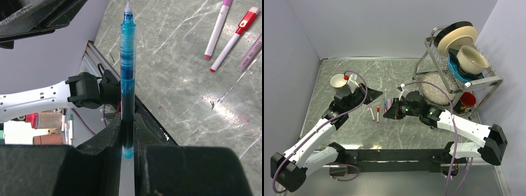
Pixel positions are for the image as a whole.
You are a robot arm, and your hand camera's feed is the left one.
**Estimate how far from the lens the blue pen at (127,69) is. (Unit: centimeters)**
9.9cm.

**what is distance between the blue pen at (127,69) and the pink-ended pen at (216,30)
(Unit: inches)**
10.2in.

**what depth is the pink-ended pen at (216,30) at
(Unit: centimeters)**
28.4cm.

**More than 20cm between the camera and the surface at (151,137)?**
No.

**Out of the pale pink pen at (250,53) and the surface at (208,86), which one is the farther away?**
The surface at (208,86).

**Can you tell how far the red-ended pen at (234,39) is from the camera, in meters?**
0.263m.

